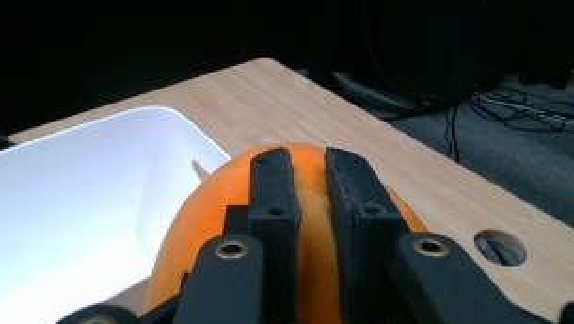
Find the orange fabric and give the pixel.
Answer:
[192, 228]

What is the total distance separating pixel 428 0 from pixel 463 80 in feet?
1.41

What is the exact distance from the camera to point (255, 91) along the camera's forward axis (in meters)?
0.70

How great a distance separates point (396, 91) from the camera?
6.014ft

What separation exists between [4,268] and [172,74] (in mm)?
1269

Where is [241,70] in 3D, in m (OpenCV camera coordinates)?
(-0.085, -0.172, 0.761)

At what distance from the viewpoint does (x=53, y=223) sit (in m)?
0.36

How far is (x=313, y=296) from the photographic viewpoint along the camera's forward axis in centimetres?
8.6

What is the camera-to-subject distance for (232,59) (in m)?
1.67

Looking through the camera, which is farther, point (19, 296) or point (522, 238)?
point (522, 238)

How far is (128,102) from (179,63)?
91.1cm

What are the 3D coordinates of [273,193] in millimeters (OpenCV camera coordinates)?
(-3, 6, 85)

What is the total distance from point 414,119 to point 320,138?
1.36 meters

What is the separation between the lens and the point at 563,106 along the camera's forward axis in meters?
1.90

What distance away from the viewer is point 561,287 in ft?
1.29

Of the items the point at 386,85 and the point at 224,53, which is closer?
the point at 224,53

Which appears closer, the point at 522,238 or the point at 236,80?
the point at 522,238

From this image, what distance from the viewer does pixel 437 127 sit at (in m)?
1.79
